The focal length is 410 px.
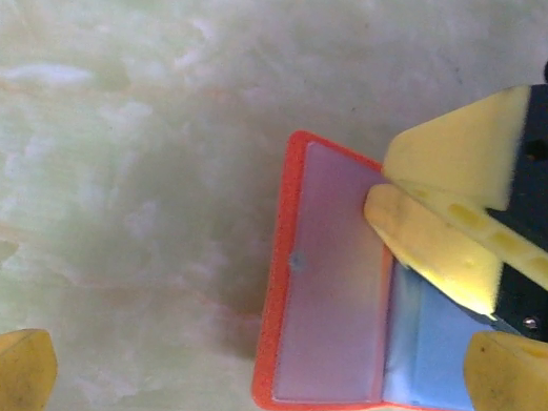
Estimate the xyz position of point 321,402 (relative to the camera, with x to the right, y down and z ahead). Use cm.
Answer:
(1.7, 7.3, 15.5)

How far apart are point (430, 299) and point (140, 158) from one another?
13.2 cm

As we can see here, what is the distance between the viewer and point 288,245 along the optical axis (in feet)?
0.511

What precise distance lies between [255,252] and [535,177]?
0.102 meters

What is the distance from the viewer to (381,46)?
21.4cm

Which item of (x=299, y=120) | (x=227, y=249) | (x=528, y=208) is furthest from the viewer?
(x=299, y=120)

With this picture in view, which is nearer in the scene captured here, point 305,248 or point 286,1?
point 305,248

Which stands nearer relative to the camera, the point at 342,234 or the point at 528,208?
the point at 528,208

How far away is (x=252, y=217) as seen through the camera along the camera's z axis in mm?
171

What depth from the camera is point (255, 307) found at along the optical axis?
0.546 ft

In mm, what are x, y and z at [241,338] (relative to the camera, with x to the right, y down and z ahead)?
(-13, 52, 162)

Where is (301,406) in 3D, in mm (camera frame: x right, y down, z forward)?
(10, 73, 151)

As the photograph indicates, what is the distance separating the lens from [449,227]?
0.550ft

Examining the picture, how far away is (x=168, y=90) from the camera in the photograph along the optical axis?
16.1cm

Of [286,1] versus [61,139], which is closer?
[61,139]

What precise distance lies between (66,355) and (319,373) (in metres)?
0.089

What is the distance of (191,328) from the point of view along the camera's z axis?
0.507 feet

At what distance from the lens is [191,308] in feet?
0.510

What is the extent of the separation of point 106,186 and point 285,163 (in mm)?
68

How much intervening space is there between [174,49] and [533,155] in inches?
5.16

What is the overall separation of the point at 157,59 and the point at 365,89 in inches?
4.01

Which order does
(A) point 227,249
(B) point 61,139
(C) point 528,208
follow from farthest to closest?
(A) point 227,249 → (B) point 61,139 → (C) point 528,208

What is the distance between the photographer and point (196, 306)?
0.156m
